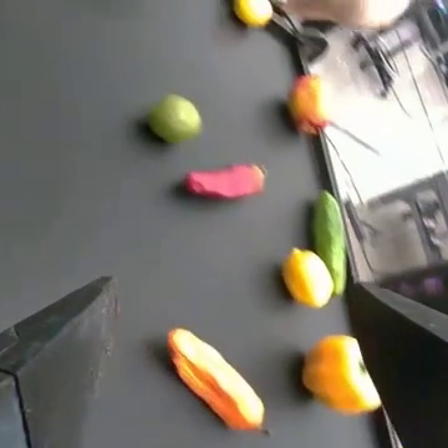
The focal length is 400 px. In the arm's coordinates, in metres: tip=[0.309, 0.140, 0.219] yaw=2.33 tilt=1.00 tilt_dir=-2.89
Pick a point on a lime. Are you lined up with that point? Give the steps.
Lime: at (173, 120)
Going straight down, the gripper lands at: (9, 373)
Offset right in the picture ≈ 0.101 m
Offset up in the picture ≈ 0.256 m
Picture right, in the arm's axes = (cos(yaw), sin(yaw)) = (cos(2.33), sin(2.33)) = (-0.688, 0.725)
Picture up, in the arm's axes = (-sin(yaw), cos(yaw)) = (-0.725, -0.688)
Move = offset right · picture right + offset up · picture up = 0.101 · (-0.688, 0.725) + 0.256 · (-0.725, -0.688) = (-0.255, -0.103) m
New position = tip + move = (0.309, 0.140) + (-0.255, -0.103) = (0.054, 0.037) m
Length of the move = √((-0.255)² + (-0.103)²) = 0.275 m
Lined up (within 0.02 m)? 0.275 ≥ 0.02, so no
